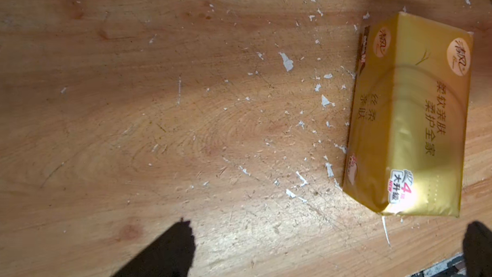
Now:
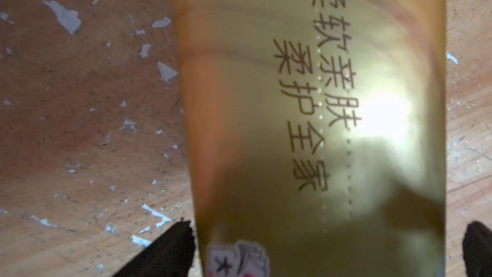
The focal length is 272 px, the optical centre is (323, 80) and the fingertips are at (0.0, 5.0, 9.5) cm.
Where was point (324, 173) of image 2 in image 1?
[434, 149]
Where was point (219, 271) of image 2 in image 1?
[395, 180]
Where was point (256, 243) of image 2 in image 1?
[410, 171]
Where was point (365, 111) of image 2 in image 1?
[446, 130]
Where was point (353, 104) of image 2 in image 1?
[444, 127]
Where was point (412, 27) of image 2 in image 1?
[461, 105]
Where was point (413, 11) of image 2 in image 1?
[461, 100]
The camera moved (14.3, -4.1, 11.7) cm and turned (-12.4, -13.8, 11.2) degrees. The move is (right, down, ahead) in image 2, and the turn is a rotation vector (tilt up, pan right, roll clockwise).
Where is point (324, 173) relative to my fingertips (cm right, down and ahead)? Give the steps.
Same point in image 1: (434, 149)
Lens distortion: small
With the camera's turn undone = (434, 149) rotated by (12.4, 13.8, -11.2) degrees = (524, 62)
Disparity in x = 524 − 324 = 200 px
Pixels from centre = 524 − 323 = 201 px
Depth = (focal length × move right − pixels from centre × move ahead) / disparity = (272 × 14.3 − 201 × 11.7) / 200 = (3889.6 − 2351.7) / 200 = 1537.9 / 200 = 7.7 cm
Right of the camera = (x − centre x) × depth / focal length = (324 − 323) × 7.7 / 272 = 0.0 cm
Down from the camera = (y − centre y) × depth / focal length = (173 − 80) × 7.7 / 272 = 2.6 cm
From the fingertips = (right, down, depth) − fingertips = (0.0, 2.6, 7.7) − (0.0, 5.0, 9.5) = (0.0, -2.4, -1.8) cm
Would closing now pinch that exact spot? no
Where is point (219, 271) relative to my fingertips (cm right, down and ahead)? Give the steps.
Same point in image 1: (395, 180)
Lens distortion: small
With the camera's turn undone = (395, 180) rotated by (12.4, 13.8, -11.2) degrees = (479, 101)
Disparity in x = 479 − 219 = 260 px
Pixels from centre = 479 − 323 = 156 px
Depth = (focal length × move right − pixels from centre × move ahead) / disparity = (272 × 14.3 − 156 × 11.7) / 260 = (3889.6 − 1825.2) / 260 = 2064.4 / 260 = 7.9 cm
Right of the camera ≈ -3.0 cm
Down from the camera ≈ 5.2 cm
From the fingertips = (right, down, depth) − fingertips = (-3.0, 5.2, 7.9) − (0.0, 5.0, 9.5) = (-3.0, 0.2, -1.6) cm
Would closing now pinch that exact spot? maybe
